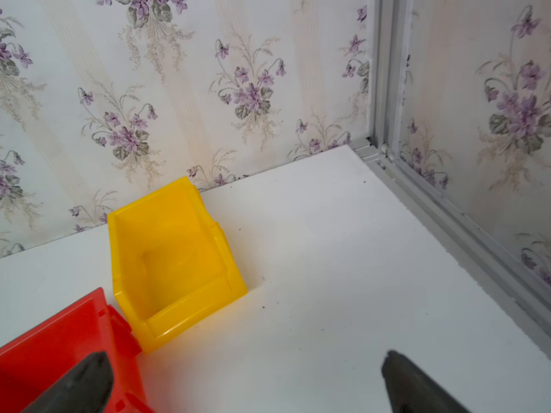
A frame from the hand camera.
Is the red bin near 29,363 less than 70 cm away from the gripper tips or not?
Yes.
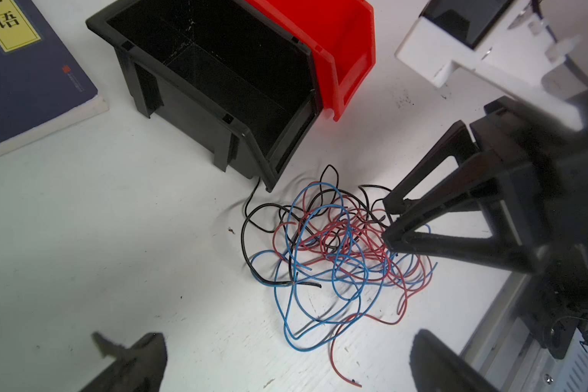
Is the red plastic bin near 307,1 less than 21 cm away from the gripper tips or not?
No.
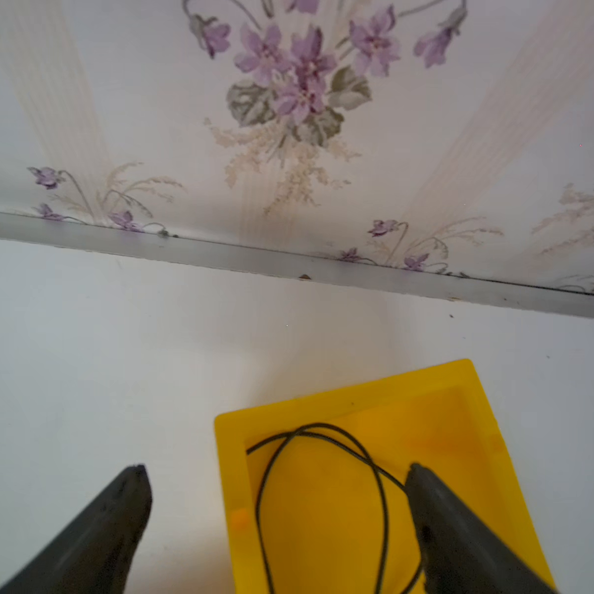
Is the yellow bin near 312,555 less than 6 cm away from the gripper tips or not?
No.
